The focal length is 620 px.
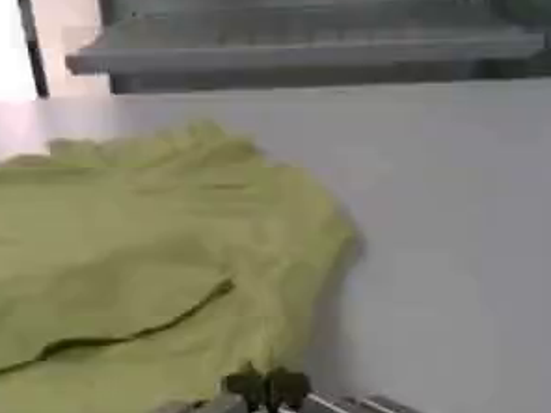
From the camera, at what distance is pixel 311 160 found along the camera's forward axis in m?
0.482

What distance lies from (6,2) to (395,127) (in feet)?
5.257

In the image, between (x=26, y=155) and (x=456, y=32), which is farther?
(x=456, y=32)

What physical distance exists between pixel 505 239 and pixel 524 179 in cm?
9.5

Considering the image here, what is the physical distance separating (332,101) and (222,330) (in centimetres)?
38.2

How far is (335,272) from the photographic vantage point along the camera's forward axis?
332 millimetres

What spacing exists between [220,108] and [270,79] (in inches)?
37.35

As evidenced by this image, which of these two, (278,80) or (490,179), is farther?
(278,80)

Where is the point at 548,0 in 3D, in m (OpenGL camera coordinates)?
(0.504, 0.379, -1.188)

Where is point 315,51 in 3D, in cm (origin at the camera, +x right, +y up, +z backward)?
(7.4, 29.1, -119.3)

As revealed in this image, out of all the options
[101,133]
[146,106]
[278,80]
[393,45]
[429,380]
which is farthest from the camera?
[278,80]

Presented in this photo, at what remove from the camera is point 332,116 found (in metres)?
0.583

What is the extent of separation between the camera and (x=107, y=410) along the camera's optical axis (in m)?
0.237

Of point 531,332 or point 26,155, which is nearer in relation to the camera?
point 531,332

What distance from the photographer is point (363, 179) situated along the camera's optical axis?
17.59 inches

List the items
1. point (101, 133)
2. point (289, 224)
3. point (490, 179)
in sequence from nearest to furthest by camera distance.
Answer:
1. point (289, 224)
2. point (490, 179)
3. point (101, 133)

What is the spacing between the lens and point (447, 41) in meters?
1.184

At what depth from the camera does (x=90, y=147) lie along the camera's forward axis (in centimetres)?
50.4

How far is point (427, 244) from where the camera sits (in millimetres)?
357

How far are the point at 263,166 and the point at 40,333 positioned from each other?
8.75 inches

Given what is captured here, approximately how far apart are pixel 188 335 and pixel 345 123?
1.057 feet

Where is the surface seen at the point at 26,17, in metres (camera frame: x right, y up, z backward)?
(-0.444, 0.335, -1.106)

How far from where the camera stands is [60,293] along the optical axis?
0.301 metres
